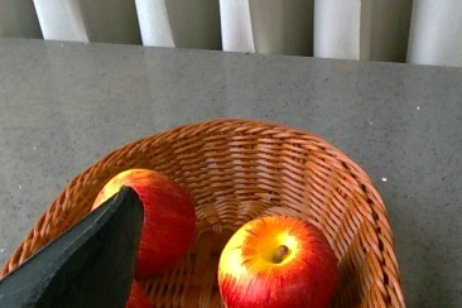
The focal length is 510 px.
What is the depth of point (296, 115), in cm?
57.6
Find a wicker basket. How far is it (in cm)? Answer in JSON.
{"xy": [244, 168], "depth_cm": 43.4}
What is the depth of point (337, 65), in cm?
68.4
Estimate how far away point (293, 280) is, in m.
0.28
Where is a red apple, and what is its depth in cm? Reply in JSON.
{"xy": [278, 268], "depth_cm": 28.8}
